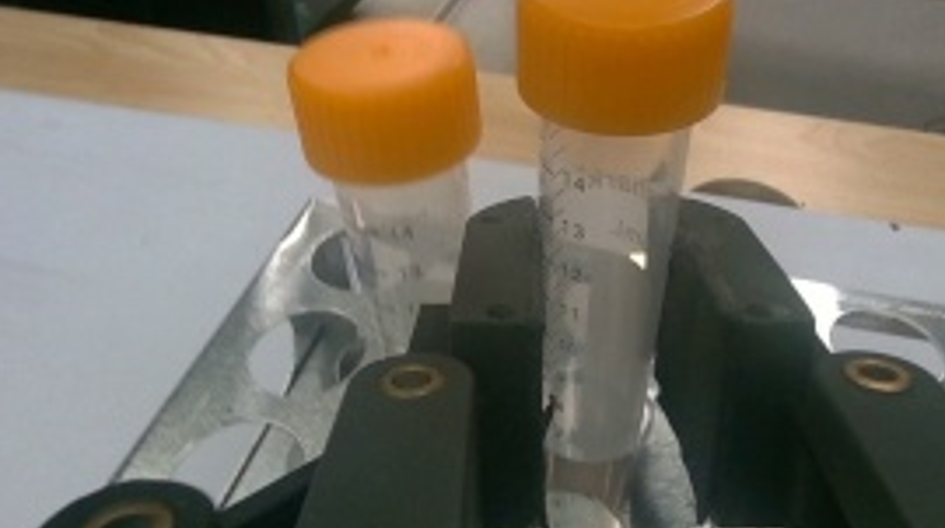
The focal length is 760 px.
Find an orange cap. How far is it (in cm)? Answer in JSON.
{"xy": [624, 5], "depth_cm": 6.2}
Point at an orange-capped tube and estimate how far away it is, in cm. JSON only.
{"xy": [383, 89], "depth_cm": 8.5}
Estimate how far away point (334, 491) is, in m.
0.057
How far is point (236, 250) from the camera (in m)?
0.249
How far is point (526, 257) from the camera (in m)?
0.082
